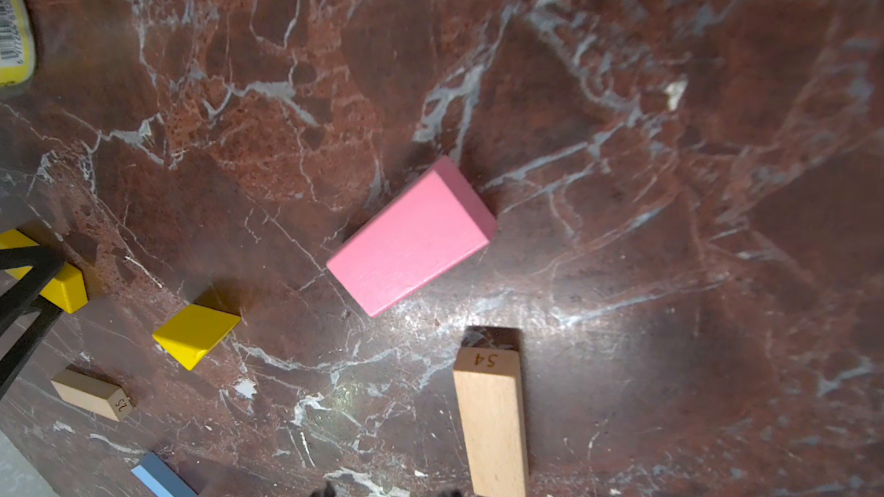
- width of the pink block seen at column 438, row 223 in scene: 2.9 centimeters
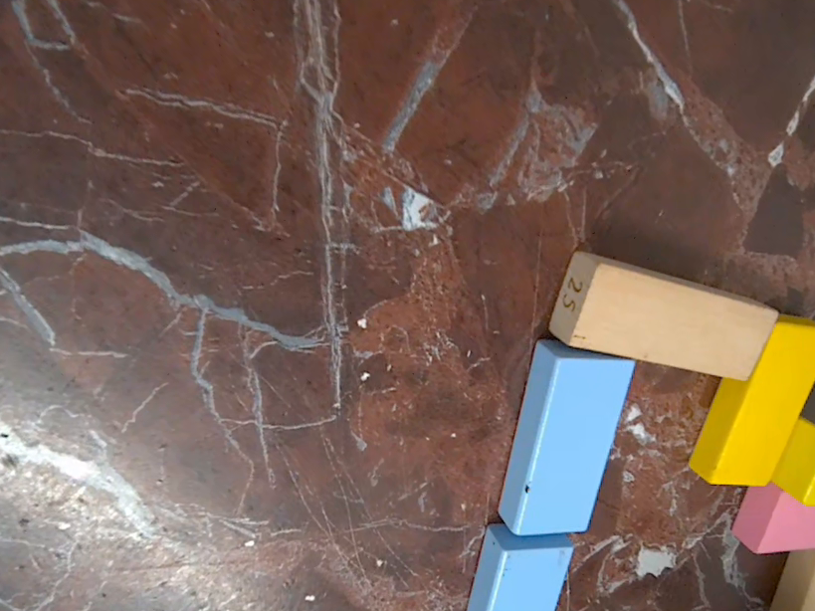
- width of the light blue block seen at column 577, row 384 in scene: 3.2 centimeters
